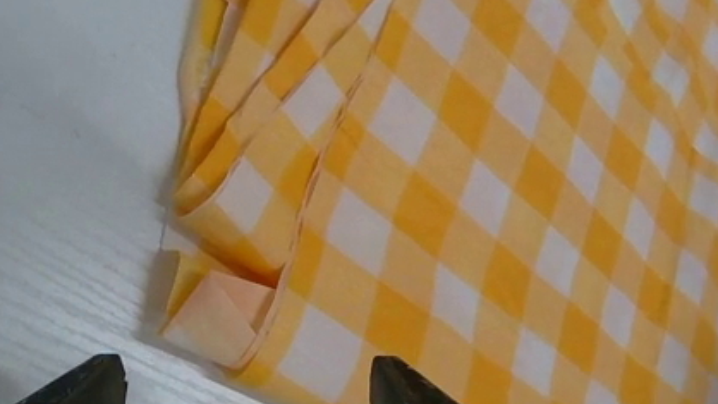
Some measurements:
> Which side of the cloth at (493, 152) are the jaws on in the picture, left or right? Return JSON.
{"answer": "left"}
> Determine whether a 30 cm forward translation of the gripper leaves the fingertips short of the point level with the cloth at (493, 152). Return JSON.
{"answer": false}
